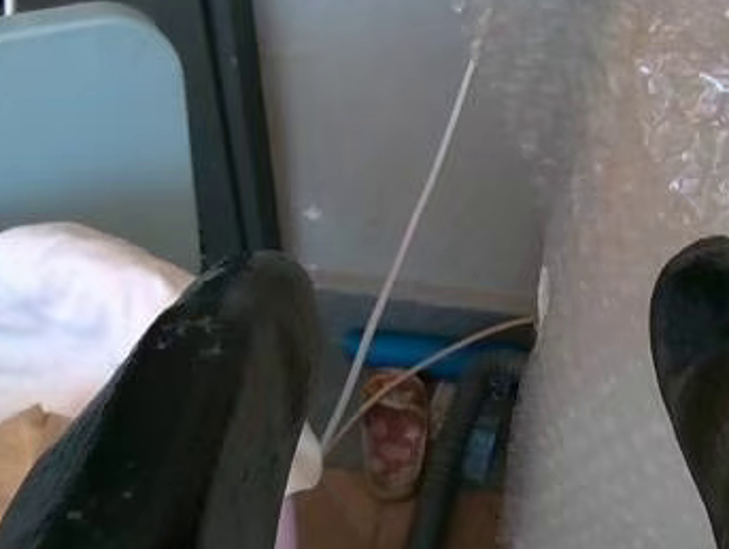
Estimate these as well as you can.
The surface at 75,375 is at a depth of 36.6 cm.
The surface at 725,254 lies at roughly 9.3 cm from the camera.
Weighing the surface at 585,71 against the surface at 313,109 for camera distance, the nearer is the surface at 585,71.
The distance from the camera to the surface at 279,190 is 99.6 cm.
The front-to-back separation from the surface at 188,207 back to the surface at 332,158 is 46.9 cm.
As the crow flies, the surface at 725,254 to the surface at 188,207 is 41.6 cm.
